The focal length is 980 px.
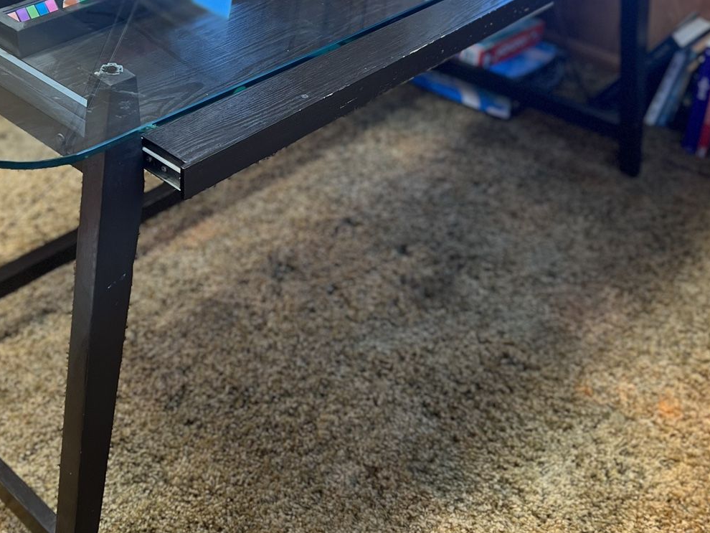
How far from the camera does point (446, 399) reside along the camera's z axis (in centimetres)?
149

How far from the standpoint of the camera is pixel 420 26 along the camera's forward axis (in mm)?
1141

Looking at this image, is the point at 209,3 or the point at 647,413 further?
the point at 647,413

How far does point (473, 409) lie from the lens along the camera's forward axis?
1478 mm

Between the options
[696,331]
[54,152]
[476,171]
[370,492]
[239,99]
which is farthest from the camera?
[476,171]

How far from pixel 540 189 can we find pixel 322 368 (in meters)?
0.68

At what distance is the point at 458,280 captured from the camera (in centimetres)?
171

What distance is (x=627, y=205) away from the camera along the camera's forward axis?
6.35ft

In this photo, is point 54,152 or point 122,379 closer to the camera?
point 54,152

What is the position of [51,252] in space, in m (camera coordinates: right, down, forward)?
(-0.45, -0.02, 1.43)

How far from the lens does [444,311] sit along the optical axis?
1.64 m

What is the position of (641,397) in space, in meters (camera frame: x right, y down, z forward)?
(0.43, 0.19, 1.53)

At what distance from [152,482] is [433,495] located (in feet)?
1.24

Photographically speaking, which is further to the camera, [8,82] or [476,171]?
[476,171]

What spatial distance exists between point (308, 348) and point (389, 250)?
11.5 inches

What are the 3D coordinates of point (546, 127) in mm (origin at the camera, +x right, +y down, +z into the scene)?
(412, -303, 2152)

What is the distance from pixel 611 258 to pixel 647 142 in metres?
0.46

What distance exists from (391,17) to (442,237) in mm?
739

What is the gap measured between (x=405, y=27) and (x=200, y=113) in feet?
0.94

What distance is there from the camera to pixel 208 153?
0.93 m

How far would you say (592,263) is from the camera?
1780mm

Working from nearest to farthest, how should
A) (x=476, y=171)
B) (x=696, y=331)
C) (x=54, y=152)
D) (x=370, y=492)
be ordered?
(x=54, y=152) < (x=370, y=492) < (x=696, y=331) < (x=476, y=171)

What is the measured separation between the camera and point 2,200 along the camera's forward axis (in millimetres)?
1787
